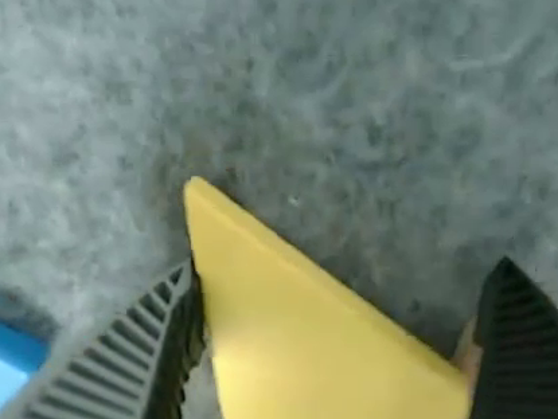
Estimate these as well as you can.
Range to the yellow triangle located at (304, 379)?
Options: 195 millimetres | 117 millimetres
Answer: 117 millimetres
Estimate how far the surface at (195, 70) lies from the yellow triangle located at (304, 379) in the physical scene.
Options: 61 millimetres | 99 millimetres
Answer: 61 millimetres
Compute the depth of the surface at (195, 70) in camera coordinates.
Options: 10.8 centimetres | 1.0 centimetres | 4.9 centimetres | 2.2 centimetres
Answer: 10.8 centimetres
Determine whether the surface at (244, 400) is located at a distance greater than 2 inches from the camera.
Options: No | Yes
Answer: Yes
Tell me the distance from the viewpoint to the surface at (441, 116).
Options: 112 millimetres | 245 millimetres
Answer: 112 millimetres
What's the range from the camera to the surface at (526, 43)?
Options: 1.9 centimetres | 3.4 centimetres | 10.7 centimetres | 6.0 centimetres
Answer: 10.7 centimetres
